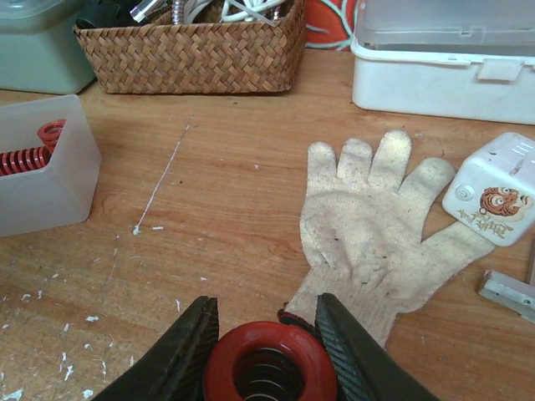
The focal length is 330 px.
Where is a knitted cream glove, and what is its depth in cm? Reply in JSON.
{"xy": [363, 216], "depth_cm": 26.6}
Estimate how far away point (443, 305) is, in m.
0.220
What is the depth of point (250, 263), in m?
0.253
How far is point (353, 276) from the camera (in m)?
0.229
